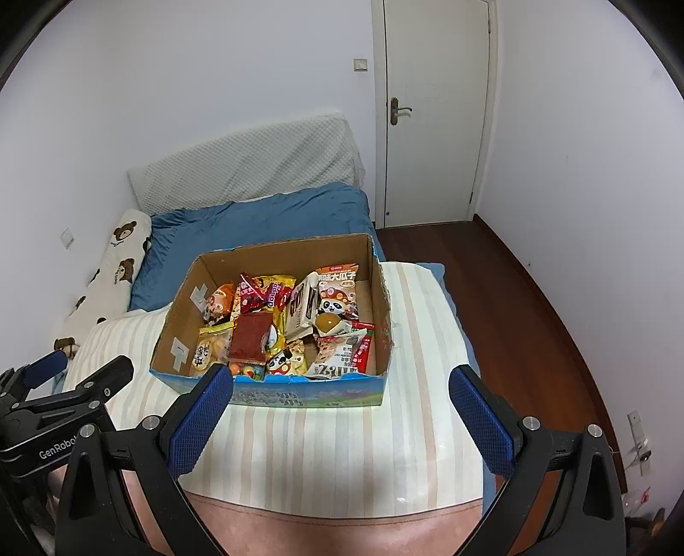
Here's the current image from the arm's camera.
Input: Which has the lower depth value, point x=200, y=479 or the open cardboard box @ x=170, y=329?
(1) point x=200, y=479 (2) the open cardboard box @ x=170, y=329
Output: 1
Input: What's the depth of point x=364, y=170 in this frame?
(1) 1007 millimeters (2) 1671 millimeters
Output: 2
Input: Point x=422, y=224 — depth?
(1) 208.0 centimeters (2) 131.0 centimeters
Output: 1
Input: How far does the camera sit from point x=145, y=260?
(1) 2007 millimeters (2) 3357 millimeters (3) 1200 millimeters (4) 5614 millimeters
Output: 3
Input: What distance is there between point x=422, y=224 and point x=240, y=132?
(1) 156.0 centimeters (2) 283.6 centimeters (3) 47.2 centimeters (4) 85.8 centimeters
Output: 1
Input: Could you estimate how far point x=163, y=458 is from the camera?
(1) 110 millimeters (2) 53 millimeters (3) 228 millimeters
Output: 2
